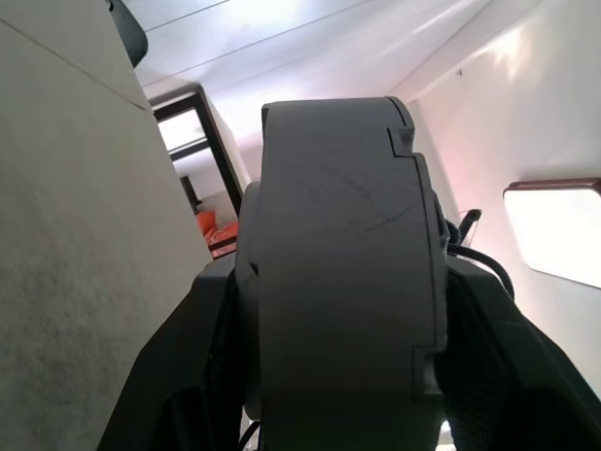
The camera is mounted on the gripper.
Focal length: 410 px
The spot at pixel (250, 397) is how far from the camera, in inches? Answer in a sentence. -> In camera coordinates, the spot at pixel (250, 397) has a depth of 3.0 in.
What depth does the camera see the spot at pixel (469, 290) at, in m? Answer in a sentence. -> In this image, the depth of the spot at pixel (469, 290) is roughly 0.072 m.
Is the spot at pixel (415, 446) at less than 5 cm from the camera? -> no
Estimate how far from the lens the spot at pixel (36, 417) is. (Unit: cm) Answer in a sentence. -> From the lens, the spot at pixel (36, 417) is about 14.7 cm away.
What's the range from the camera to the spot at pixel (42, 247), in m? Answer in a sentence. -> The distance from the camera to the spot at pixel (42, 247) is 0.196 m.
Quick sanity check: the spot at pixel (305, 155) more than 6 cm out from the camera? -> yes
